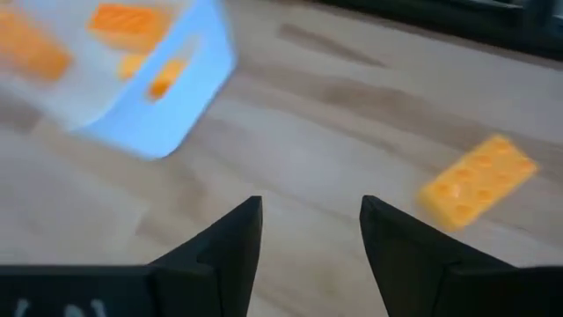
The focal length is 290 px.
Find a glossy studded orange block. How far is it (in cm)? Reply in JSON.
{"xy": [495, 167], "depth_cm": 17.4}
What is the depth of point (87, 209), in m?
0.228
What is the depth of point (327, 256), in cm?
19.1
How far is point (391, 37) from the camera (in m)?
0.240
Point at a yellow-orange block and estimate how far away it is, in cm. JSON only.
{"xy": [32, 51], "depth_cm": 24.2}
